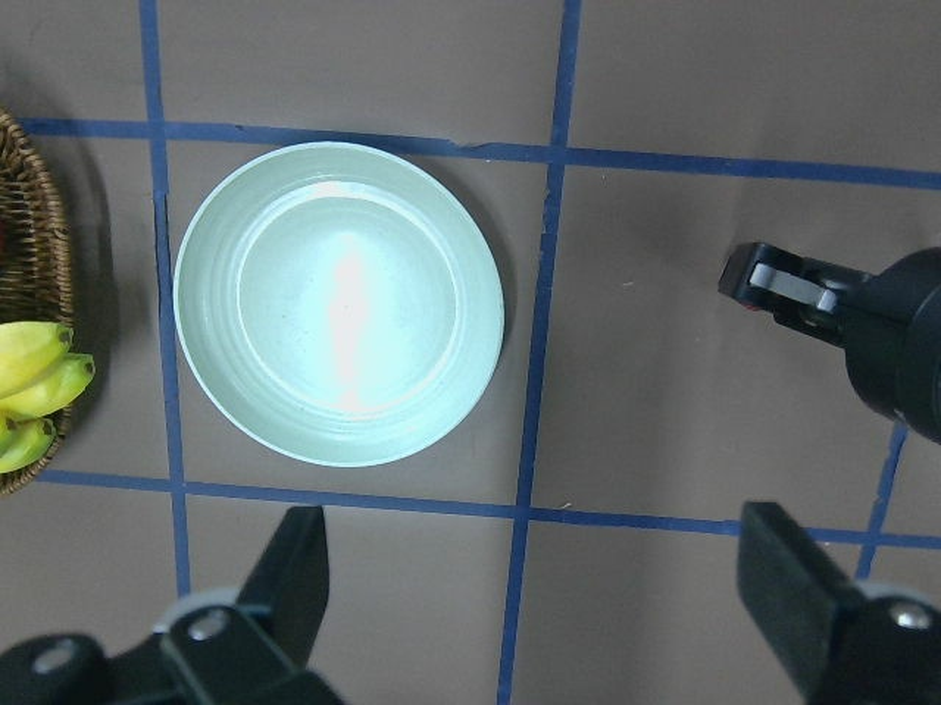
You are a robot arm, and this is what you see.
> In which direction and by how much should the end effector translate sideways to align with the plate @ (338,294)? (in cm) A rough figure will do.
left 11 cm
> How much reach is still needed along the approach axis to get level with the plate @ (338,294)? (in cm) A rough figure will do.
27 cm
